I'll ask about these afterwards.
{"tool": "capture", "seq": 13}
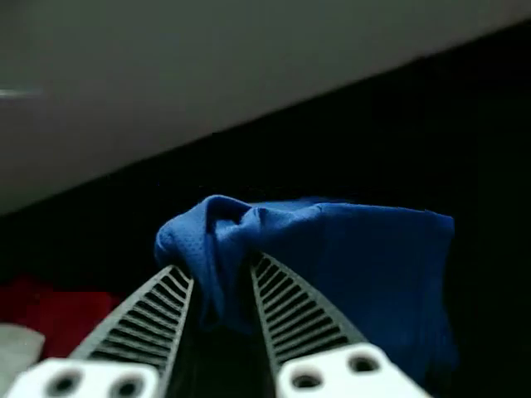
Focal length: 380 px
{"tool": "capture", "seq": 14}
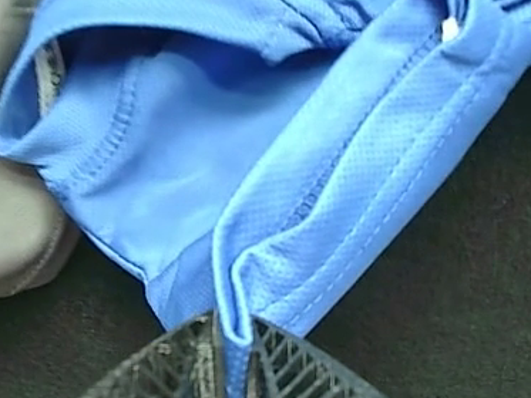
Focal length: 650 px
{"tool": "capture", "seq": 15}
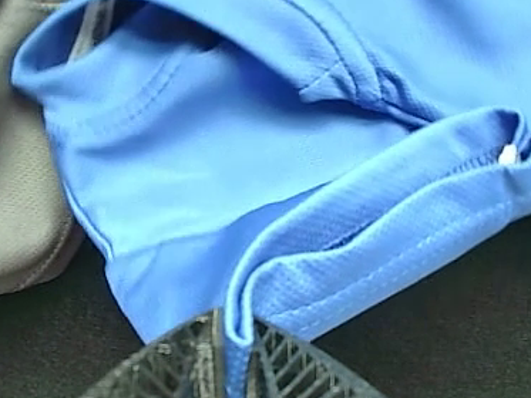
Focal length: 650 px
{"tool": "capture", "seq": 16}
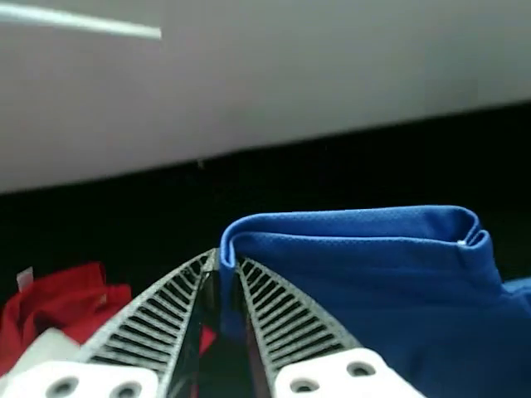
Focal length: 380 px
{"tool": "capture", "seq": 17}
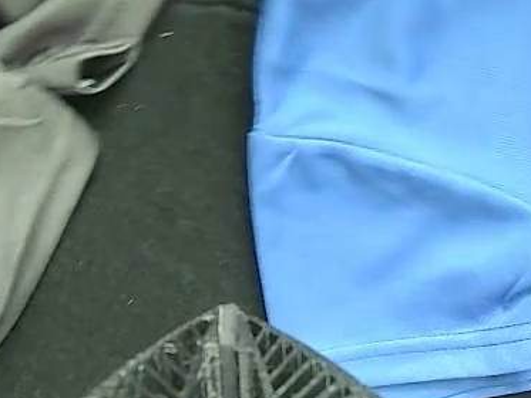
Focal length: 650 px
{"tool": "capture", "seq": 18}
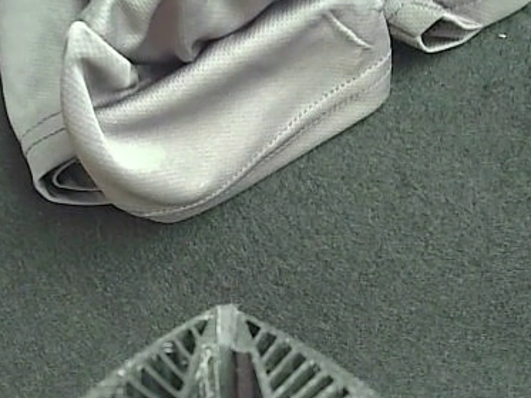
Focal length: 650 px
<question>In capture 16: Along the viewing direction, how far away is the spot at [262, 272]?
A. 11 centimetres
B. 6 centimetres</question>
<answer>A</answer>
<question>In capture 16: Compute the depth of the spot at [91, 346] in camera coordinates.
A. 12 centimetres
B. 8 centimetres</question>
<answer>B</answer>
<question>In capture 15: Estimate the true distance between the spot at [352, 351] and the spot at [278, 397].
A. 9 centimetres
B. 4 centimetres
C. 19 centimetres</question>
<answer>C</answer>
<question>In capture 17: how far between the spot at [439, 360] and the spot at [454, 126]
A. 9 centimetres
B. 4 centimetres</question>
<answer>A</answer>
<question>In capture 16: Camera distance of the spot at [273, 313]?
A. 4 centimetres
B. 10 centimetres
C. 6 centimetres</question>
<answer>B</answer>
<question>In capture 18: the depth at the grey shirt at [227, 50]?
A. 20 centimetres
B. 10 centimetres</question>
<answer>A</answer>
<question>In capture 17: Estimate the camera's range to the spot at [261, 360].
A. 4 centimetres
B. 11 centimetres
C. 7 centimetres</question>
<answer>B</answer>
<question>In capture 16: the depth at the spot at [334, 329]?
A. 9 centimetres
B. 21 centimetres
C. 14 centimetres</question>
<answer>A</answer>
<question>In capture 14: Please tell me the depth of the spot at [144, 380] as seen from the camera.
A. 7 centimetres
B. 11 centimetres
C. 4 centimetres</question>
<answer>B</answer>
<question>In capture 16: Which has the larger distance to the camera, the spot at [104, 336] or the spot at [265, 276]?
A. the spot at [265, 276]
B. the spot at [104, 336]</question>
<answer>A</answer>
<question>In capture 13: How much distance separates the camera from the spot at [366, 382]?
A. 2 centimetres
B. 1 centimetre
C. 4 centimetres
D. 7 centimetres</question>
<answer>D</answer>
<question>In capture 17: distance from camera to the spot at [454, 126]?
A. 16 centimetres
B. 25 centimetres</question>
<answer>B</answer>
